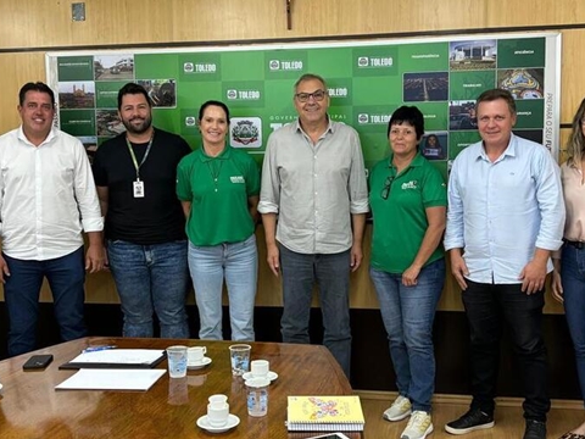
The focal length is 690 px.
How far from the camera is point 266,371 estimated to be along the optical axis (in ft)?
6.81

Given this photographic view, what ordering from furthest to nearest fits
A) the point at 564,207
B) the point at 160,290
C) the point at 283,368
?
the point at 160,290
the point at 564,207
the point at 283,368

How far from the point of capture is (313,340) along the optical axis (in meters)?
4.10

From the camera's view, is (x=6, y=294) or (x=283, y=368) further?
(x=6, y=294)

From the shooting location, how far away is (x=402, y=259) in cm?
351

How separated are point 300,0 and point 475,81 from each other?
111 centimetres

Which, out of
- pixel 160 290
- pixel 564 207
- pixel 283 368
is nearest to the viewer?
pixel 283 368

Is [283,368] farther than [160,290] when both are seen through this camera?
No

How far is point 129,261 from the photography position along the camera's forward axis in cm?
381

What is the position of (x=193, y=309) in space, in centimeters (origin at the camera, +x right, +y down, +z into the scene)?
(-61, 55, 422)

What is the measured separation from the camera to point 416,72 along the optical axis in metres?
3.90

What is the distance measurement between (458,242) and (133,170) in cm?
179

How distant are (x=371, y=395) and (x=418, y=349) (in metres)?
0.65

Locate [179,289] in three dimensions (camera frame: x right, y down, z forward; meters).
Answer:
(-0.63, 0.39, 3.85)

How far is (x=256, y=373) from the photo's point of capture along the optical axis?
204 centimetres

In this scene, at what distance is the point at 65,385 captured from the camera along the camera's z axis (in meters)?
2.08

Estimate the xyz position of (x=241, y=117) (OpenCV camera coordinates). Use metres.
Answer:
(-0.30, -0.61, 4.14)

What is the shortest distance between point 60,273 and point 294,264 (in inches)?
49.3

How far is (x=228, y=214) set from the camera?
144 inches

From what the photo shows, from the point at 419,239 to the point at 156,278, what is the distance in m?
1.47

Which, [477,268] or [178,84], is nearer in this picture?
[477,268]

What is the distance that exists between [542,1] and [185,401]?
2975mm

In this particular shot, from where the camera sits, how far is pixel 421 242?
350 centimetres
